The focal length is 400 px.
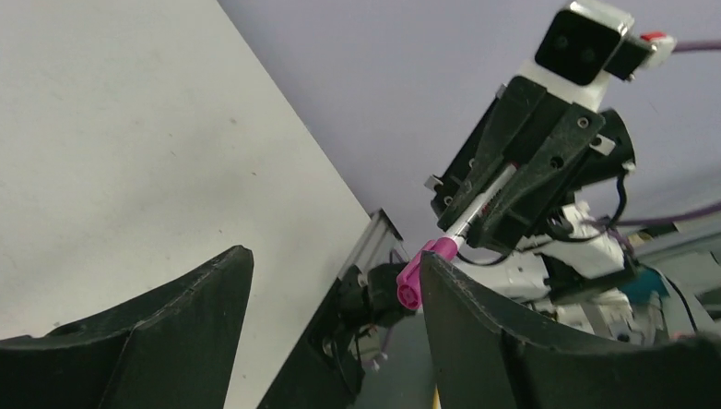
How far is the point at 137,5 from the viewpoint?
59.5 centimetres

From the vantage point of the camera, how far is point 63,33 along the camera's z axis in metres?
0.478

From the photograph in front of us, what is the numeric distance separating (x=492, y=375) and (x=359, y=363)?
620mm

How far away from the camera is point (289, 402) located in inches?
20.15

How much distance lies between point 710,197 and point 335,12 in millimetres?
751

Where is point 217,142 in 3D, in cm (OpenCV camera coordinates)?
(-22.2, -9.5, 61.0)

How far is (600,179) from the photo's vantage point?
0.318m

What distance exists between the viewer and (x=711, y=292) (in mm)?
660

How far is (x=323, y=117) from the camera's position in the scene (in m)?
0.851

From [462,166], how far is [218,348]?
0.206 metres

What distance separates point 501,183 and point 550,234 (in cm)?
16.9

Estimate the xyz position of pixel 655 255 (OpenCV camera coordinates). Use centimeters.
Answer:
(53.2, 9.1, 72.7)

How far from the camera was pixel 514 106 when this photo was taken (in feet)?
0.841

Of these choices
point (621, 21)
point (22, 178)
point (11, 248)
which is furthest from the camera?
point (22, 178)

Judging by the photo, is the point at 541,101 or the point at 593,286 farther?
the point at 593,286

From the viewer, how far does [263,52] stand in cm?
82.6

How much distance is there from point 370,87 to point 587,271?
0.500 meters

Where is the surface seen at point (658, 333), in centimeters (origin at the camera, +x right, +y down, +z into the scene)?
(51.1, 22.1, 68.9)

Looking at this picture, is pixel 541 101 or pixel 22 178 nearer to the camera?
pixel 541 101

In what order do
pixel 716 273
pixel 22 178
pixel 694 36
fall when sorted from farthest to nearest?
pixel 716 273 > pixel 694 36 > pixel 22 178

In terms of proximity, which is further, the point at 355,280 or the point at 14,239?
the point at 355,280

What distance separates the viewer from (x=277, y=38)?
31.74 inches

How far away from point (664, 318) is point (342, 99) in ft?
2.368
